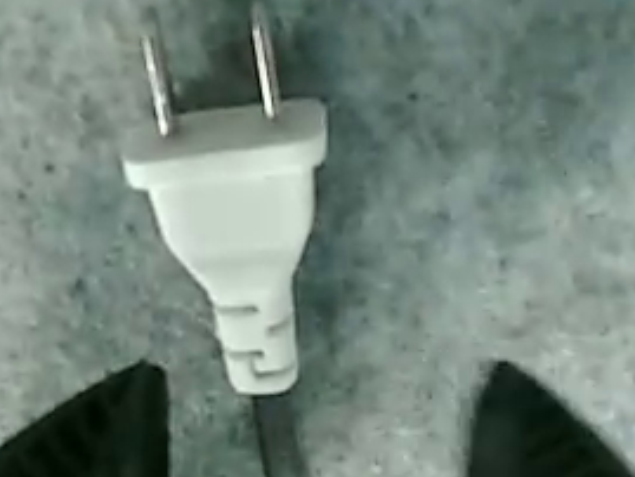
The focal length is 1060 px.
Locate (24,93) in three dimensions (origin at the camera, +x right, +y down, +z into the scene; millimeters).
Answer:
(-36, -18, 127)

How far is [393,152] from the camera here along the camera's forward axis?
0.133 meters

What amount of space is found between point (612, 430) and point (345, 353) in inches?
1.57

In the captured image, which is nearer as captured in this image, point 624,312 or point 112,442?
point 112,442

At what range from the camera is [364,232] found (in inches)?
5.43

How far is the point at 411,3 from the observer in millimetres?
124

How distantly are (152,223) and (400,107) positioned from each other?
0.035 m

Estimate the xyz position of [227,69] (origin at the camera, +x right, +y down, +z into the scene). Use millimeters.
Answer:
(-11, -20, 127)

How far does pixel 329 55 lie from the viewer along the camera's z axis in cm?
12.6

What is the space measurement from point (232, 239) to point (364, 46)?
0.028 meters

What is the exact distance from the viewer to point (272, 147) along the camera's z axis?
0.396ft

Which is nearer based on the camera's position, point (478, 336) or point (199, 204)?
point (199, 204)

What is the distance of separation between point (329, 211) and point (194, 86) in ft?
0.078

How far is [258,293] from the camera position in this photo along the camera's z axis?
0.131m

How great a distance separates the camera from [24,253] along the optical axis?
0.452 feet

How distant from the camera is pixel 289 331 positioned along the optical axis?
0.451 feet

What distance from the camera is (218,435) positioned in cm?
15.2

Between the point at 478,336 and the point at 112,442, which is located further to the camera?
the point at 478,336

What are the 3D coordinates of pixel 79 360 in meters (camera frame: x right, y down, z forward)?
(-0.033, 0.017, 0.146)

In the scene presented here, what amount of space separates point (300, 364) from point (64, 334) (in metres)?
0.033

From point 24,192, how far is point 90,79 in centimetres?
1.8
